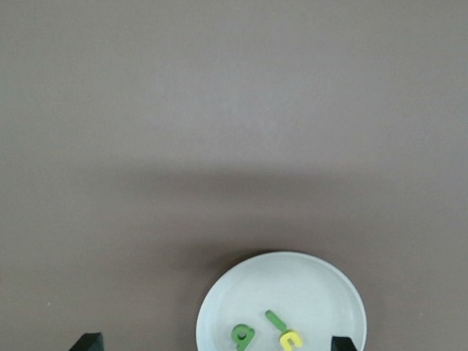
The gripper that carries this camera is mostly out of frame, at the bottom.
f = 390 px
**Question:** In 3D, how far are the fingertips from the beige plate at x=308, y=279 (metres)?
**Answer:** 0.307 m.

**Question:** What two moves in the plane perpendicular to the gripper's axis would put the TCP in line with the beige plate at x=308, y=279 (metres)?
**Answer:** 0.088 m to the right and 0.065 m down.

